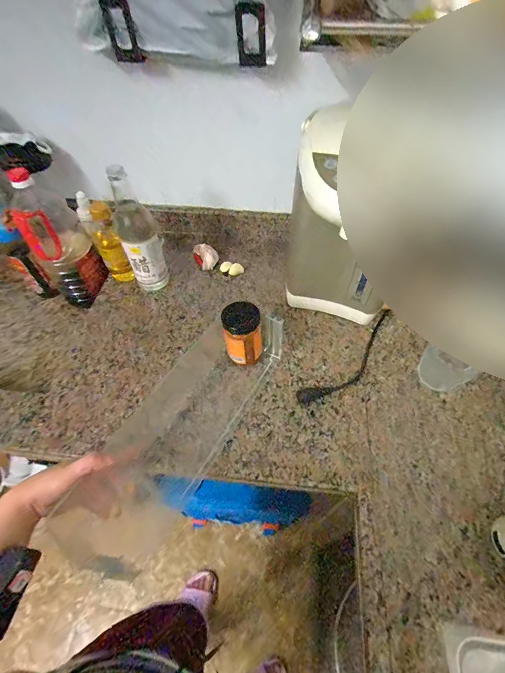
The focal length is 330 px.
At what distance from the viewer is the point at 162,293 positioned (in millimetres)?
661

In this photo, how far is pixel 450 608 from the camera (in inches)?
14.69

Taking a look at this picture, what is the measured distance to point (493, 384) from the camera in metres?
0.529

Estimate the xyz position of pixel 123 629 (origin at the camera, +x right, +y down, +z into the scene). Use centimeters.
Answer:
(-20.0, 45.6, 50.5)

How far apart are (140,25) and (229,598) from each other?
134.5 cm

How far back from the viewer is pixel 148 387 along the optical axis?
54.7cm

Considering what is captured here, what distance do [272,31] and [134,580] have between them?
1.369 meters

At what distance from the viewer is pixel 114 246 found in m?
0.618

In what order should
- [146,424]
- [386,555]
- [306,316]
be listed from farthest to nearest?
[306,316], [146,424], [386,555]

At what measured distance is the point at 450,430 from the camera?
49.6cm

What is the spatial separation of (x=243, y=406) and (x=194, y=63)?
0.612 meters

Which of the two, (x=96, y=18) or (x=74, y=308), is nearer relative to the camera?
(x=96, y=18)

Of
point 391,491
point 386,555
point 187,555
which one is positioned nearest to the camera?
point 386,555

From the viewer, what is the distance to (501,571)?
38.9cm

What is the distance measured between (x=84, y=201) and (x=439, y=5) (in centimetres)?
63.7

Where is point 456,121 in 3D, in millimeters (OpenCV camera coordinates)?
(348, -367, 555)

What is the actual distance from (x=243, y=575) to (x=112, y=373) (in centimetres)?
85.3

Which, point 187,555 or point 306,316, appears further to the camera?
point 187,555

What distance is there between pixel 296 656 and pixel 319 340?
0.936 metres

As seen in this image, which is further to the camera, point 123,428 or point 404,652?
point 123,428

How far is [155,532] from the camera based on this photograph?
1.079 m

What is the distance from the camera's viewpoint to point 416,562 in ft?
1.317

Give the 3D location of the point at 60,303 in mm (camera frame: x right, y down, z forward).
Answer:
(-436, -75, 739)
